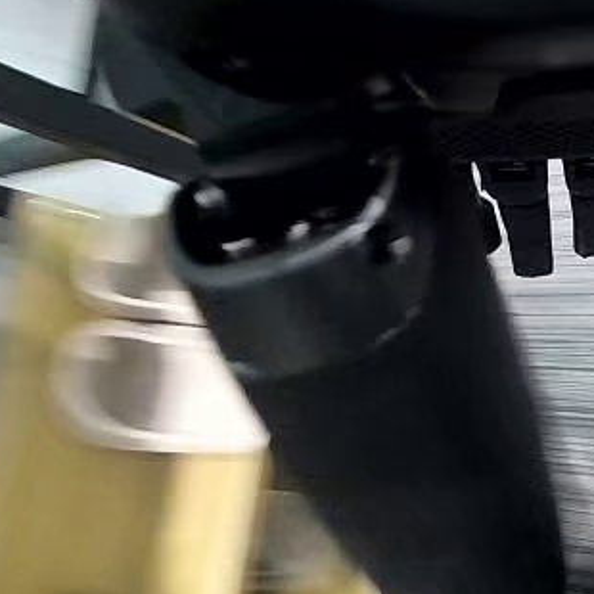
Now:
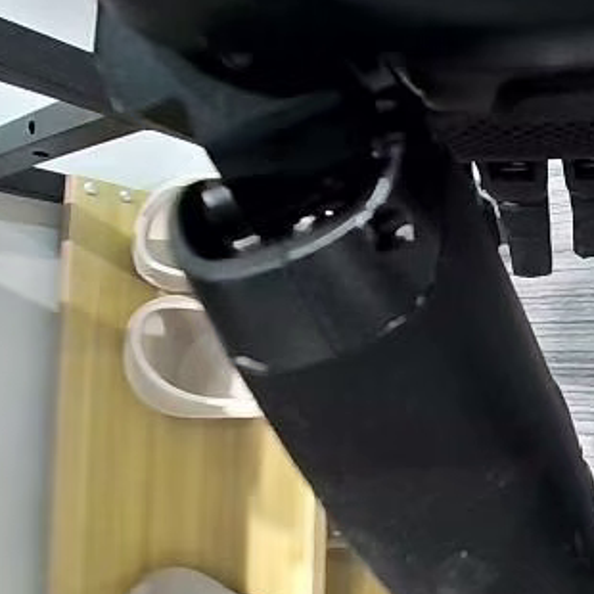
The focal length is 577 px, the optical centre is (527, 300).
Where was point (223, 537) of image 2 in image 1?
[135, 578]
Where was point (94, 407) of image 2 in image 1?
[15, 430]
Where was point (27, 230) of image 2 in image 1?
out of view
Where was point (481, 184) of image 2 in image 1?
on the gripper
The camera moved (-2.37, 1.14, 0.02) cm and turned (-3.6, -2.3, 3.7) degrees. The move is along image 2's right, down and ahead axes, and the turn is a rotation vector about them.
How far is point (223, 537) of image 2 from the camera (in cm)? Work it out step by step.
Same point in image 1: (135, 578)
Lens distortion: small
With the camera's turn undone = (135, 578) rotated by (3.6, 2.3, -3.7) degrees = (195, 551)
Shift in x = 195 - 223 = -28 px
Pixels from centre = 195 - 527 = -332 px
Depth = (focal length × move right - pixels from centre × move ahead) / shift = (577 × (-2.37) - (-332) × 0.02) / (-28) = (-1367.49 - (-6.64)) / (-28) = -1360.85 / (-28) = 48.6 cm
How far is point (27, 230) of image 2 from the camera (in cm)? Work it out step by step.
Same point in image 1: out of view, so can't triangulate
Depth by eye ≈ 52.4 cm
